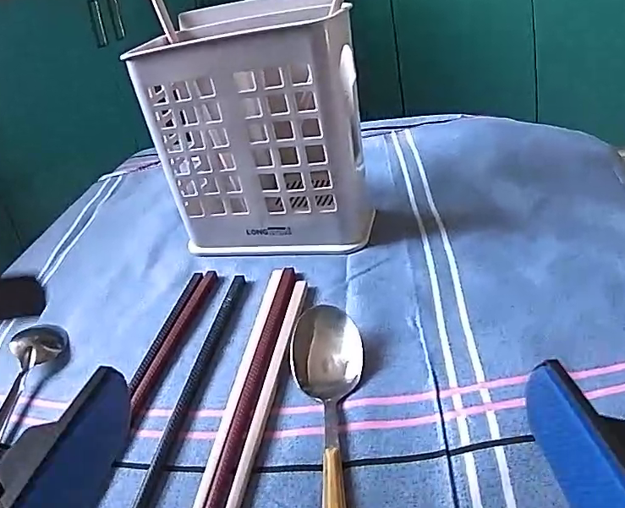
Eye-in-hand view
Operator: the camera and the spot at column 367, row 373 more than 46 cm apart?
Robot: nope
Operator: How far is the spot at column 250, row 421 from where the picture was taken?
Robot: Roughly 24.6 cm.
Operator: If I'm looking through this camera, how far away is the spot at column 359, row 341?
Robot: Around 26.4 cm.
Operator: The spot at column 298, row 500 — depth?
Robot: Somewhere near 20.1 cm.
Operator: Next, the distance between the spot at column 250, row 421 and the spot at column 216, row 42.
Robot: 21.0 cm
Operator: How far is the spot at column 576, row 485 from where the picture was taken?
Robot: It's 8.2 cm away.
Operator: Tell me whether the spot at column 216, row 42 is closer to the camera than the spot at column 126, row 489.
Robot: nope
